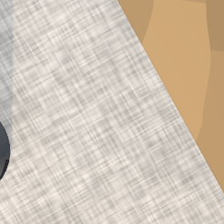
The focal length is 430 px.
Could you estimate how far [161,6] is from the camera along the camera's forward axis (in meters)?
0.292

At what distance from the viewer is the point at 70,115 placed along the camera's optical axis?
0.962 feet

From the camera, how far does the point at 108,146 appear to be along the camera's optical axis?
293 mm

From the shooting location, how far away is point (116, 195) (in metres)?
0.294

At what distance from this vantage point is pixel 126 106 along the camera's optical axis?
29.3 centimetres

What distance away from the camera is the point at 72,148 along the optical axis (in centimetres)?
29.4

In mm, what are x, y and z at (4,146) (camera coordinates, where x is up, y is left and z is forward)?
(-22, 68, 275)

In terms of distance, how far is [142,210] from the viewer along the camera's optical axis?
0.294m

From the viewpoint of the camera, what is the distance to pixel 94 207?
11.58 inches

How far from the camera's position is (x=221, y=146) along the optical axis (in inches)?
11.54

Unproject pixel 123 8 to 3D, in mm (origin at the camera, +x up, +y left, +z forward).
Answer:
(70, -8, 292)
